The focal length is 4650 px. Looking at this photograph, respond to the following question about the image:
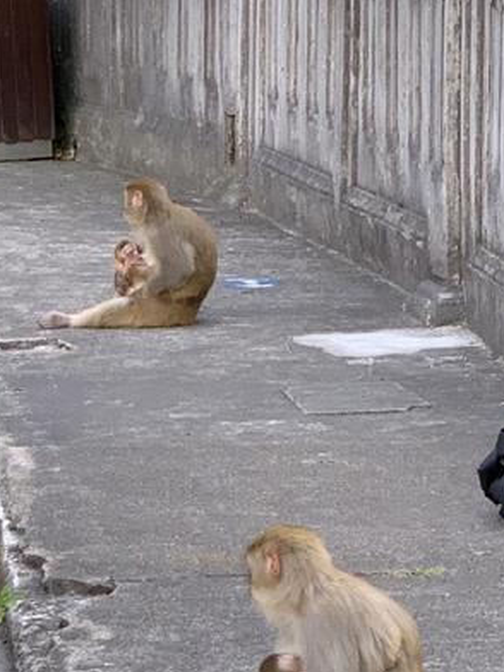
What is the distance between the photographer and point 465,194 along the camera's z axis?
1724 cm

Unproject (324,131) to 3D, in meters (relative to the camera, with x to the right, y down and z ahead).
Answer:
(0.33, -0.92, 20.78)

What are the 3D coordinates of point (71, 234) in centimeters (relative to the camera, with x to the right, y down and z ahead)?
(-84, -47, 2156)

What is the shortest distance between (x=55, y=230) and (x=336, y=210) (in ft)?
6.26

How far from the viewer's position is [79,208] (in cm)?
2333

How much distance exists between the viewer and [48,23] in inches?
1103

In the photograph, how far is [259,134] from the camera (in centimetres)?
2277

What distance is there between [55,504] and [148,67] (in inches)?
542

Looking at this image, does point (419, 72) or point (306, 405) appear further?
point (419, 72)

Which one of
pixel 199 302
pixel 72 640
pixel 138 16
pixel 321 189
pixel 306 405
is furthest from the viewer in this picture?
pixel 138 16

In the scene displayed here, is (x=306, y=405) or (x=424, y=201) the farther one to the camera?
(x=424, y=201)

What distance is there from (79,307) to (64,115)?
10.4 metres

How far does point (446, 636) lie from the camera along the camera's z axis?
397 inches

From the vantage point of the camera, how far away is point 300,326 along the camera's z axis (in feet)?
56.8

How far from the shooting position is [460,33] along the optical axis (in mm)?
17251

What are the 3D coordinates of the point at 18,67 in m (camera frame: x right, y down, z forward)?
(-1.38, -1.59, 27.46)

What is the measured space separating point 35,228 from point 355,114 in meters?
2.49

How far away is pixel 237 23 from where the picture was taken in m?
23.0

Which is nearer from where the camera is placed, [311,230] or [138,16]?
[311,230]

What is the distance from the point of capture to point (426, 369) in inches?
623

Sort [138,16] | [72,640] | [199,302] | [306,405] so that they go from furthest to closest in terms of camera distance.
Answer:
[138,16], [199,302], [306,405], [72,640]

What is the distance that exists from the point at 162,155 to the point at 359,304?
287 inches

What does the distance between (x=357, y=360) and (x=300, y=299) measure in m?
2.34
